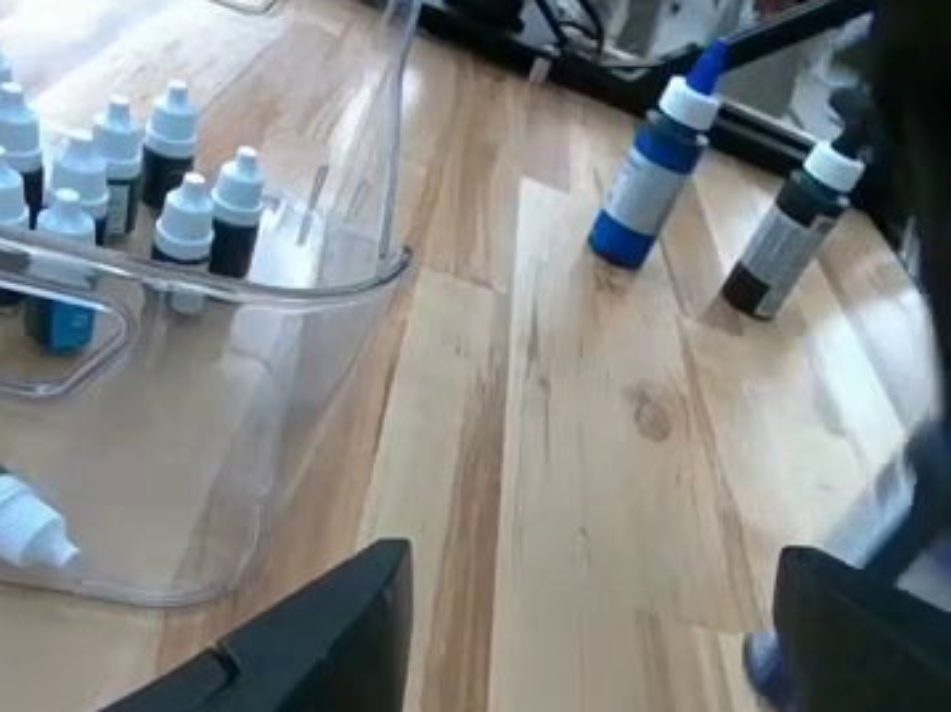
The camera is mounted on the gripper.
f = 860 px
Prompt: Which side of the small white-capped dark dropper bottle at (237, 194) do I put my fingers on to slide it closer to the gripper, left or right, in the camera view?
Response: left

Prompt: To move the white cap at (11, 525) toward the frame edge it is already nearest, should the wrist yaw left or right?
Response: right

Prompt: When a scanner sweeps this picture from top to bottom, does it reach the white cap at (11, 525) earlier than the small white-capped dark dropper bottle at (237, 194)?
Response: no

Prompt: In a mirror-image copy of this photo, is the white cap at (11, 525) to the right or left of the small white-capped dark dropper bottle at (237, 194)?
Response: right

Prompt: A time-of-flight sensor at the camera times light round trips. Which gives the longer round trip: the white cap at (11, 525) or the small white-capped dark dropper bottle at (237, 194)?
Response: the small white-capped dark dropper bottle

